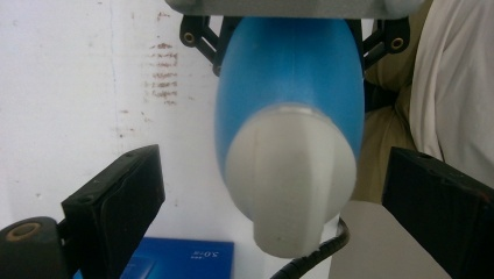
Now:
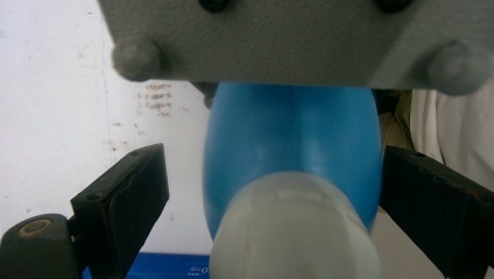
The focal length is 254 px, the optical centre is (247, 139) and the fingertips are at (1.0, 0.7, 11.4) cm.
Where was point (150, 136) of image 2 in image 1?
[156, 123]
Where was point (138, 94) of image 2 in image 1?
[145, 83]
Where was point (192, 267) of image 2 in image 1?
[196, 251]
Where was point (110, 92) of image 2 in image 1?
[118, 80]
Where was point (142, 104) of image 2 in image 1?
[149, 92]
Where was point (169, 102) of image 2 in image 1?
[175, 91]
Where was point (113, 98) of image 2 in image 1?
[121, 86]
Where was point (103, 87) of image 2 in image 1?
[111, 76]
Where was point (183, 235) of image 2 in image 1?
[187, 221]
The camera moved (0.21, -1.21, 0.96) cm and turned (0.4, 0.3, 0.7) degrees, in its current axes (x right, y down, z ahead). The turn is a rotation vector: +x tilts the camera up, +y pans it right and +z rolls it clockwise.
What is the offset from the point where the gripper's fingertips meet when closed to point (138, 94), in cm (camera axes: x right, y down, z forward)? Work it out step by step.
In image 1: (145, 83)
Lens distortion: small
Without the rotation = (145, 83) rotated by (-0.4, -0.3, -0.7) degrees = (143, 86)
Shift in y = 86 - 94 = -8 px, too small to triangulate
Estimated depth ≈ 29.6 cm
Right of the camera = (x - centre x) · depth / focal length = (138 - 247) · 29.6 / 254 = -12.7 cm
Down from the camera = (y - centre y) · depth / focal length = (94 - 139) · 29.6 / 254 = -5.2 cm
Offset = (right, down, depth) - fingertips = (-12.7, -5.2, 29.6) - (1.0, 0.7, 11.4) = (-13.7, -5.9, 18.2) cm
Would the fingertips close on that exact spot? no
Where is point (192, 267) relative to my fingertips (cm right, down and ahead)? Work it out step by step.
In image 1: (196, 251)
Lens distortion: small, but the point shifts too little to triangulate reliably
Estimated depth ≈ 31.5 cm
Right of the camera ≈ -6.8 cm
Down from the camera ≈ 16.1 cm
Offset = (right, down, depth) - fingertips = (-6.8, 16.1, 31.5) - (1.0, 0.7, 11.4) = (-7.8, 15.4, 20.1) cm
Would the fingertips close on that exact spot? no
